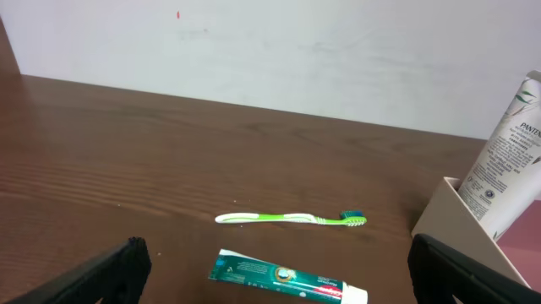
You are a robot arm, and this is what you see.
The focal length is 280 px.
Question: Please report the left/right offset of the tube at (x=239, y=269) from the gripper.
Answer: Left: 3.1 cm.

Question: In the camera's picture, would you move the gripper up or down to point at the tube at (x=239, y=269)?
Answer: Down.

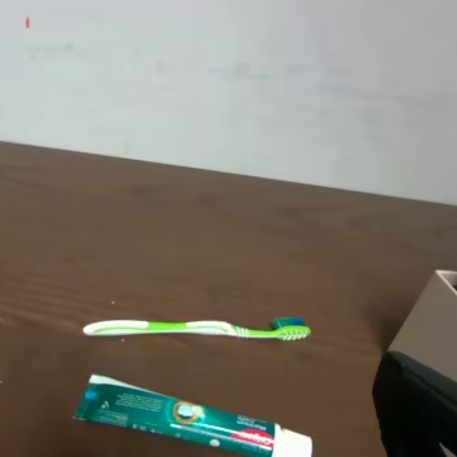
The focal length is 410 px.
Question: Please report the left/right offset of the teal toothpaste tube at (x=122, y=405) from the gripper.
Answer: Left: 2.9 cm.

Question: In the camera's picture, would you move the gripper up or down to point at the teal toothpaste tube at (x=122, y=405)?
Answer: Down.

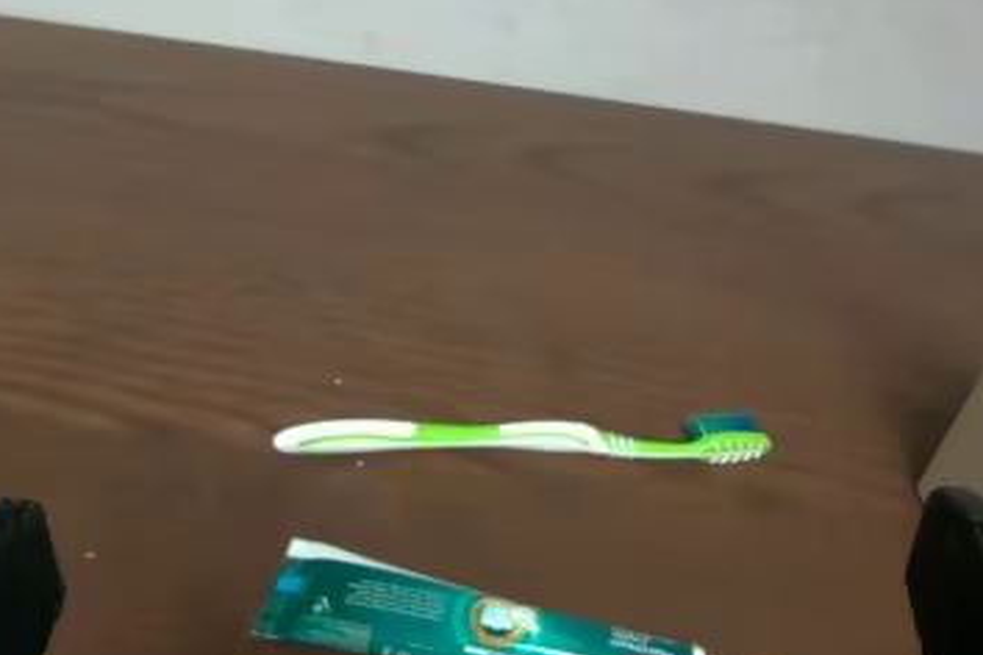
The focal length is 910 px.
Question: Please report the left/right offset of the tube at (x=359, y=606) from the gripper.
Answer: Left: 2.9 cm.

Question: In the camera's picture, would you move the gripper up or down to point at the tube at (x=359, y=606)?
Answer: Down.

